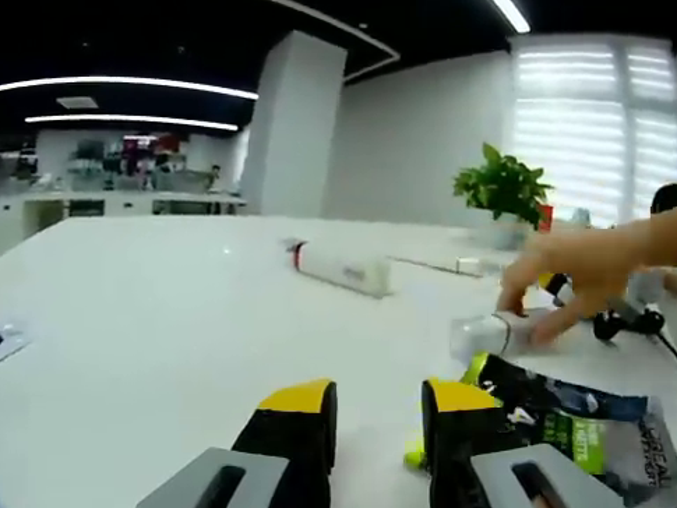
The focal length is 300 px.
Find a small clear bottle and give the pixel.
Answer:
(486, 335)

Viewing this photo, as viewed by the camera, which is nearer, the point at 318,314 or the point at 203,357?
the point at 203,357

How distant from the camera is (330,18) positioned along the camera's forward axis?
2138 mm

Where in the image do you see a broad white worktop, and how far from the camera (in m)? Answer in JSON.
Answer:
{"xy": [151, 355], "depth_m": 0.166}

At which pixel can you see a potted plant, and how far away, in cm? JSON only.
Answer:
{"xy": [504, 187], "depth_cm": 87.4}

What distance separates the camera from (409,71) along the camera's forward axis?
2.846 m

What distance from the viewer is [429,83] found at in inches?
104.44

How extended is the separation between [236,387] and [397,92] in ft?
11.517

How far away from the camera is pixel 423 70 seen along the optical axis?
8.859 feet

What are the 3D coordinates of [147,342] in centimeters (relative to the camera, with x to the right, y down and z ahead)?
(-14.4, 6.6, 18.0)

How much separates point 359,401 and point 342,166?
375.8cm

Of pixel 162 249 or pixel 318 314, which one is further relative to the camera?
pixel 162 249

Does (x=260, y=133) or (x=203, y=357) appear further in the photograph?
(x=260, y=133)

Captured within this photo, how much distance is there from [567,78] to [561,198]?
3.509 ft

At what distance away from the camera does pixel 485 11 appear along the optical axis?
1.721 m

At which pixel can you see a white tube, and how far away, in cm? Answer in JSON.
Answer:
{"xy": [339, 267], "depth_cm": 34.4}

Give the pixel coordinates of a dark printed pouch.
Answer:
(584, 431)

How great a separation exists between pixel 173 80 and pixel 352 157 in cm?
296.4

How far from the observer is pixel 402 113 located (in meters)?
2.940

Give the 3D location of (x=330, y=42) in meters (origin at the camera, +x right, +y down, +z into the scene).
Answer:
(-0.158, -2.246, 2.582)

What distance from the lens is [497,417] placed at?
0.070m

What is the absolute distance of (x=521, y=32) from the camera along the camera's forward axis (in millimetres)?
1633
